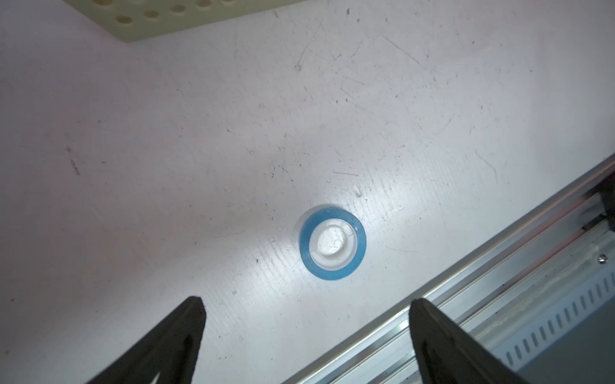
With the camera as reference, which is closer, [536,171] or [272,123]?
[272,123]

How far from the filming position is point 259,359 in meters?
0.175

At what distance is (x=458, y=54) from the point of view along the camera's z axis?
179mm

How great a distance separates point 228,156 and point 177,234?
2.54 inches

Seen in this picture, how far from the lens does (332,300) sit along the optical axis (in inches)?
7.13

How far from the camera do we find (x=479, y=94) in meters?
0.185

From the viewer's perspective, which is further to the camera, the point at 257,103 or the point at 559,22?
the point at 559,22

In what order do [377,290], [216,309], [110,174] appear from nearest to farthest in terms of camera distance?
[110,174], [216,309], [377,290]

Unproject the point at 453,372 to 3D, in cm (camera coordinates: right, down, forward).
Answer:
(4.7, 5.5, 6.9)

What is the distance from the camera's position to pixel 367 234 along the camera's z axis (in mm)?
181

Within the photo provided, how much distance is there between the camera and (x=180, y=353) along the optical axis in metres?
0.081

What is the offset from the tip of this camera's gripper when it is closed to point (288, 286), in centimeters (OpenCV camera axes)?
(-1.6, 2.3, 7.8)

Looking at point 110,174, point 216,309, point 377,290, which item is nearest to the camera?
point 110,174

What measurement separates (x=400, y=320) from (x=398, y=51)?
0.214 m

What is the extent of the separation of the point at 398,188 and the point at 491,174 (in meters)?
0.092

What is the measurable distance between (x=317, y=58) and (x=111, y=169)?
0.531 feet

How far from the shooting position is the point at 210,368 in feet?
0.556

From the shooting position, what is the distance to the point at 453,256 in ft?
0.646

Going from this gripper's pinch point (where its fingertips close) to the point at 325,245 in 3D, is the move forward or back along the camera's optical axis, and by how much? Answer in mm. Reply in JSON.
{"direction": "forward", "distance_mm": 74}

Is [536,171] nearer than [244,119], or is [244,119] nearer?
[244,119]

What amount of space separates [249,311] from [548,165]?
0.987ft

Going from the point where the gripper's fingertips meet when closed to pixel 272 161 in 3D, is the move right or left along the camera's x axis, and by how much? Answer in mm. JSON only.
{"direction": "left", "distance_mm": 27}

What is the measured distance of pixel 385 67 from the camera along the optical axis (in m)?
0.169

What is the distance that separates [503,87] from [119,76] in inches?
11.82

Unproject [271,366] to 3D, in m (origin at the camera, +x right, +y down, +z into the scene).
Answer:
(-0.031, 0.138, 0.178)

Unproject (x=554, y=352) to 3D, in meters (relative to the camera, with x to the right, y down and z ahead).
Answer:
(0.257, 0.160, 0.223)

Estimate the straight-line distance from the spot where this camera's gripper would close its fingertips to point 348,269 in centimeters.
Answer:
8.2
